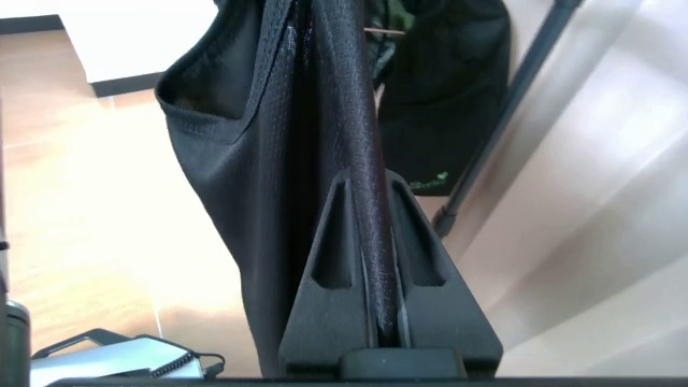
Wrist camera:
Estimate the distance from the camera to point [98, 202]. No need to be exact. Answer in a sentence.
It's about 135 cm away.
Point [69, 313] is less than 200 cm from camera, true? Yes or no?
yes
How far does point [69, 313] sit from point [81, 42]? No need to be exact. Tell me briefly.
Best guess: 123 cm.
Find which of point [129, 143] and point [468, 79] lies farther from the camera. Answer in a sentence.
Point [129, 143] is the farther one.
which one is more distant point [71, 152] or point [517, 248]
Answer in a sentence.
The farther one is point [71, 152].
